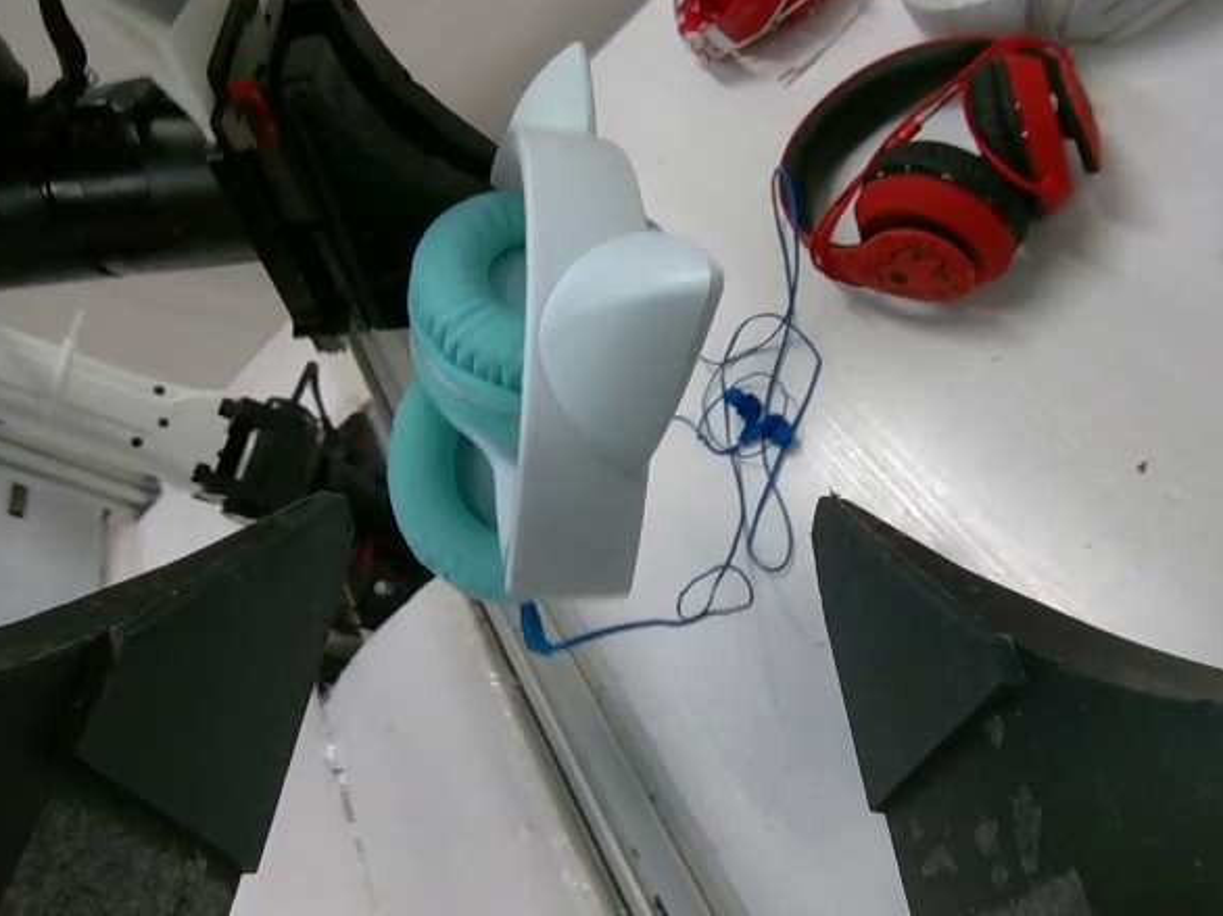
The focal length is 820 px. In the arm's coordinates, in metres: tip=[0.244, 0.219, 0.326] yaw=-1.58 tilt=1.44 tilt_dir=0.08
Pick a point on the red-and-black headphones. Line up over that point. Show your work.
Red-and-black headphones: at (946, 215)
Going straight down, the gripper lands at: (943, 749)
Offset right in the image ≈ 0.064 m
Offset up in the image ≈ 0.234 m
Image right, in the arm's axes = (cos(yaw), sin(yaw)) = (cos(-1.58), sin(-1.58)) = (-0.009, -1.000)
Image up, in the arm's axes = (-sin(yaw), cos(yaw)) = (1.000, -0.009)
Move = offset right * image right + offset up * image up = 0.064 * (-0.009, -1.000) + 0.234 * (1.000, -0.009) = (0.233, -0.066) m
Goal = tip + move = (0.244, 0.219) + (0.233, -0.066) = (0.477, 0.153) m
Distance to move = sqrt(0.233^2 + (-0.066)^2) = 0.242 m
Already lined up (within 0.02 m)? 0.242 >= 0.02, so no
